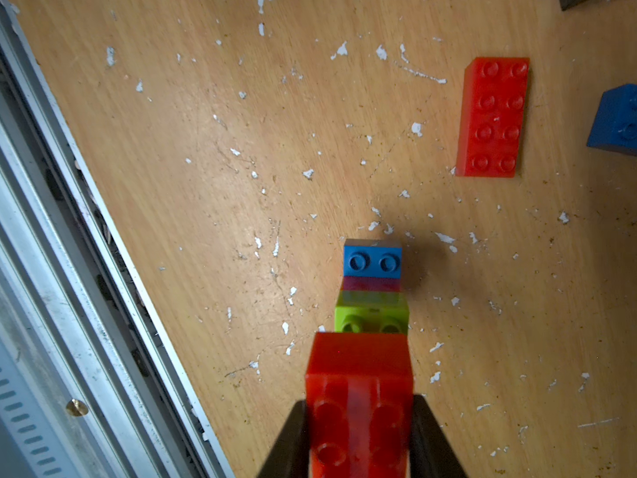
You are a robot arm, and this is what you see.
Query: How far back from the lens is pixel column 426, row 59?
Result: About 18.5 cm
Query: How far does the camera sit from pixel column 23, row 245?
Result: About 25.8 cm
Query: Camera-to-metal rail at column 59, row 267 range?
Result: About 25.9 cm
